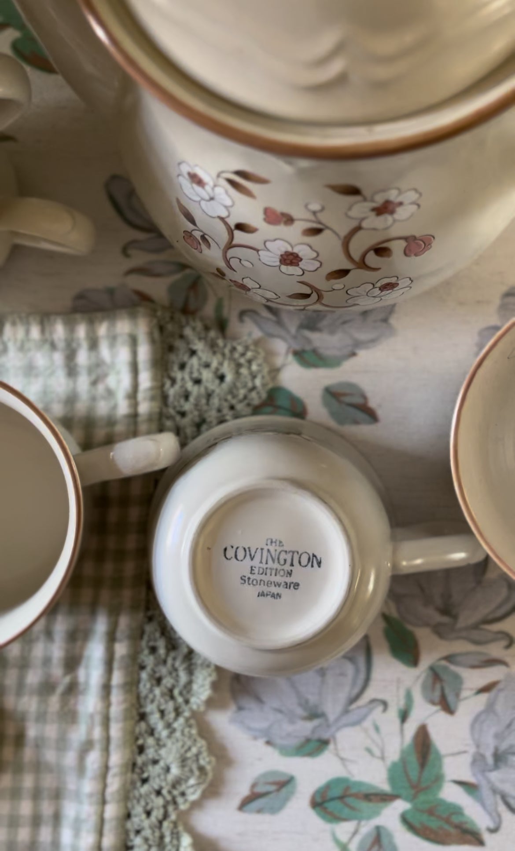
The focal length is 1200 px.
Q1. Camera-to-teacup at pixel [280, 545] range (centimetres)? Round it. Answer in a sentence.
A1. The teacup at pixel [280, 545] has a depth from the camera of 41 centimetres.

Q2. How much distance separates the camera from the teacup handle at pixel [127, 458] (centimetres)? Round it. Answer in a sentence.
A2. Judging by eye, the teacup handle at pixel [127, 458] is 40 centimetres from the camera.

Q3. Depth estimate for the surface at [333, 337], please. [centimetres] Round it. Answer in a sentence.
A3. Seen from the camera, the surface at [333, 337] lies at a depth of 44 centimetres.

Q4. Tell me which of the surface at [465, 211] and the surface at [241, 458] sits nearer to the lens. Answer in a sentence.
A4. Between the surface at [465, 211] and the surface at [241, 458], the one that comes first in depth is the surface at [465, 211].

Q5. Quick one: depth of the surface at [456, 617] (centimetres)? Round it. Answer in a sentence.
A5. The camera is separated from the surface at [456, 617] by 44 centimetres.

